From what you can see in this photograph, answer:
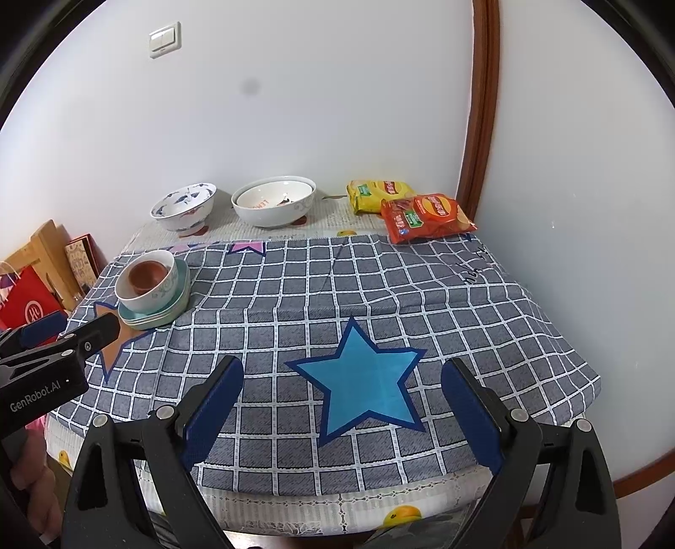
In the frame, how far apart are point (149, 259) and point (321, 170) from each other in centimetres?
46.4

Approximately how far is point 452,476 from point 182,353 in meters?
0.377

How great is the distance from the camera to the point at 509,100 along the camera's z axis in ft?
1.355

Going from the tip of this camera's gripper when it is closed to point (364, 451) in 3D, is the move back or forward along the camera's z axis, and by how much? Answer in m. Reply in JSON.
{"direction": "forward", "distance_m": 0.102}

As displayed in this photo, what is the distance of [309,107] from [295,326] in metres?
0.515

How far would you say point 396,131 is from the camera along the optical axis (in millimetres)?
577

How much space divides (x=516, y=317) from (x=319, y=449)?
0.345m

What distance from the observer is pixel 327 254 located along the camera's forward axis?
1.530 feet

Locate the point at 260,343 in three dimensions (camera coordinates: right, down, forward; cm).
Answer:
(-11.0, 7.5, 33.1)

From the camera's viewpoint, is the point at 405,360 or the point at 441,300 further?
the point at 441,300

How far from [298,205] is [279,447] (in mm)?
430

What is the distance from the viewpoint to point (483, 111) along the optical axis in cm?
49.9

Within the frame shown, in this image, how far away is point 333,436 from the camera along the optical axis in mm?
244

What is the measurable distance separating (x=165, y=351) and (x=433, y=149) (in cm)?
75.9

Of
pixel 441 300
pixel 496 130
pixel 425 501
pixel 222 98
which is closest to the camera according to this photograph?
pixel 425 501

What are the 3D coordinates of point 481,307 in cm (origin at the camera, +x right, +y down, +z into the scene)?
(22.2, 3.1, 37.5)

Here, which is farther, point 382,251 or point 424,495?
point 382,251

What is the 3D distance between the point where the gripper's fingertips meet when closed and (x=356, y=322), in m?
0.229

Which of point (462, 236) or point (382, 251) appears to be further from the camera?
point (462, 236)

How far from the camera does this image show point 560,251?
0.393m

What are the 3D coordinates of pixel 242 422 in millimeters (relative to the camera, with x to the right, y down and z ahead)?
(-113, 151, 250)

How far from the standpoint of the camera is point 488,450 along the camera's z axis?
6.3 cm

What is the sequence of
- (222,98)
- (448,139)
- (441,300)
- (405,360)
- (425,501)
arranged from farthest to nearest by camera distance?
(448,139) → (222,98) → (441,300) → (405,360) → (425,501)

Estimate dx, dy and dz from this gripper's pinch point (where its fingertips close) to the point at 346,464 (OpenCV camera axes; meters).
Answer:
(0.003, 0.143, 0.091)

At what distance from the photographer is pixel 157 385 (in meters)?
0.266

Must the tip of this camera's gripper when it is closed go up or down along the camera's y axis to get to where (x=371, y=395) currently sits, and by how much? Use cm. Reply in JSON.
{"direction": "down", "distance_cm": 8.7}

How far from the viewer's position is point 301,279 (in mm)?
425
